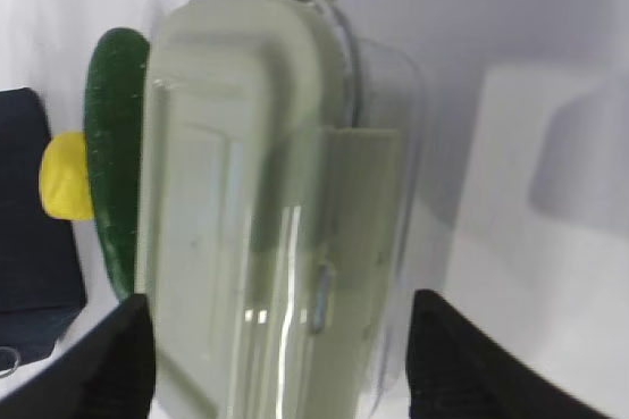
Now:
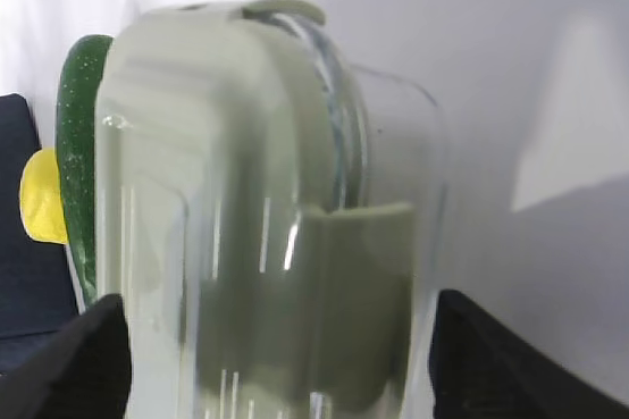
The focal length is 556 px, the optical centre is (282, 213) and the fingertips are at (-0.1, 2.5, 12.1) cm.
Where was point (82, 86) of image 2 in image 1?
[110, 71]
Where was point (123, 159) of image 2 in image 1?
[171, 112]
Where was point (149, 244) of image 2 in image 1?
[192, 178]
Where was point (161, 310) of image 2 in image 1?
[200, 228]
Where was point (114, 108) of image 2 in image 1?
[164, 73]
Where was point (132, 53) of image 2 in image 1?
[183, 29]
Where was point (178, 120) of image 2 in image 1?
[226, 74]
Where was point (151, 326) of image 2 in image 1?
[190, 244]
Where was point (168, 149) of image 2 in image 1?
[214, 98]
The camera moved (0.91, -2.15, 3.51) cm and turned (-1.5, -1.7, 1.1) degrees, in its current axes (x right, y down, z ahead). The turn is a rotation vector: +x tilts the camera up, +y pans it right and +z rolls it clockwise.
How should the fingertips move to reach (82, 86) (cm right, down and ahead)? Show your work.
Same point in image 1: (110, 71)
Lens distortion: small
Corrected for the turn = (110, 71) rotated by (1.5, 1.7, -1.1) degrees = (124, 60)
Shift in x = 124 - 82 = 42 px
Pixels from centre = 124 - 282 = -158 px
Depth = (focal length * move right - pixels from centre * move ahead) / shift = (556 * 0.91 - (-158) * 3.51) / 42 = (505.96 - (-554.58)) / 42 = 1060.54 / 42 = 25.3 cm
Right of the camera = (x - centre x) * depth / focal length = (82 - 282) * 25.3 / 556 = -9.1 cm
Down from the camera = (y - centre y) * depth / focal length = (86 - 213) * 25.3 / 556 = -5.8 cm
Offset = (right, down, depth) - fingertips = (-9.1, -5.8, 25.3) - (-0.1, 2.5, 12.1) = (-9.0, -8.3, 13.2) cm
Would the fingertips close on that exact spot? no
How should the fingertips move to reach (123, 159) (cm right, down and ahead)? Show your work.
Same point in image 1: (171, 112)
Lens distortion: small
Corrected for the turn = (171, 112) rotated by (1.5, 1.7, -1.1) degrees = (185, 99)
Shift in x = 185 - 123 = 62 px
Pixels from centre = 185 - 282 = -97 px
Depth = (focal length * move right - pixels from centre * move ahead) / shift = (556 * 0.91 - (-97) * 3.51) / 62 = (505.96 - (-340.47)) / 62 = 846.43 / 62 = 13.7 cm
Right of the camera = (x - centre x) * depth / focal length = (123 - 282) * 13.7 / 556 = -3.9 cm
Down from the camera = (y - centre y) * depth / focal length = (159 - 213) * 13.7 / 556 = -1.3 cm
Offset = (right, down, depth) - fingertips = (-3.9, -1.3, 13.7) - (-0.1, 2.5, 12.1) = (-3.8, -3.8, 1.6) cm
Would the fingertips close on that exact spot? no
